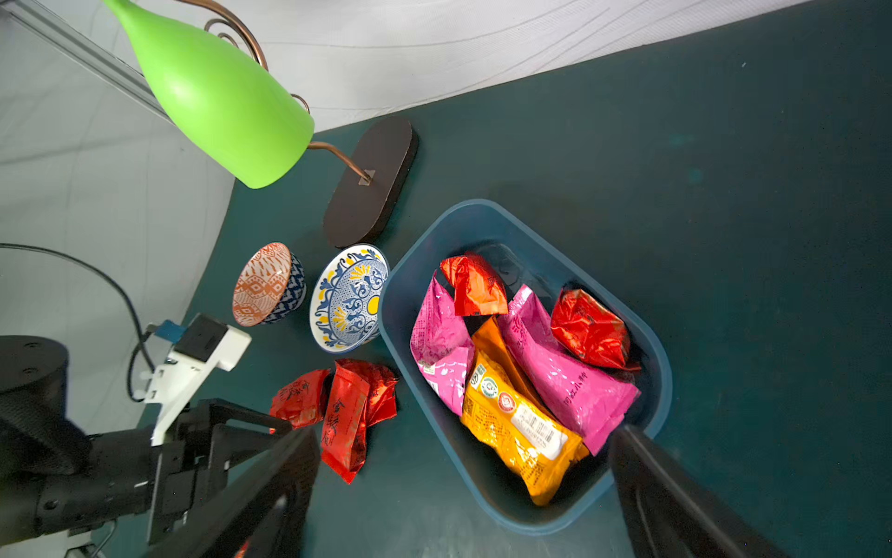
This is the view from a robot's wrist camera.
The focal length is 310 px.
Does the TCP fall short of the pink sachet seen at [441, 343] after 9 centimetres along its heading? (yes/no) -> Yes.
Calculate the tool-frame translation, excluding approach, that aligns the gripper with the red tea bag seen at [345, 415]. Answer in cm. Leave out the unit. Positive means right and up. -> [-11.5, -19.2]
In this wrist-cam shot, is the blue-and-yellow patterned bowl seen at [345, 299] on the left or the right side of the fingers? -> left
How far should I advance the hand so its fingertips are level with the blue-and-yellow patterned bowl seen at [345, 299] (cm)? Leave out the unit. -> 29.2
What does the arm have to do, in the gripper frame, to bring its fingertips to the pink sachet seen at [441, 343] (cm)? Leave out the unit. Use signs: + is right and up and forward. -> [-0.9, -9.7, 17.4]
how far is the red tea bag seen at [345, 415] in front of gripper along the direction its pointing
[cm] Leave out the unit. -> 17.9
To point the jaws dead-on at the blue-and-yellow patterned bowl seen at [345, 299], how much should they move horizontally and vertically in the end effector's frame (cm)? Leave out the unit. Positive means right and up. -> [-13.9, -12.2]
